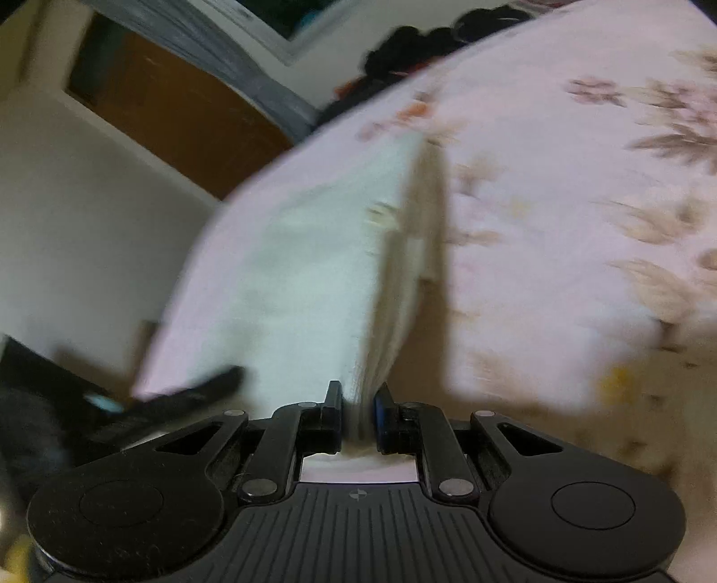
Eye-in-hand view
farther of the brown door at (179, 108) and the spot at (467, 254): brown door at (179, 108)
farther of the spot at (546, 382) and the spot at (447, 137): spot at (447, 137)
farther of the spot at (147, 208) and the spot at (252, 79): spot at (147, 208)
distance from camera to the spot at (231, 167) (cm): 212
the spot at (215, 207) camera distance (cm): 244
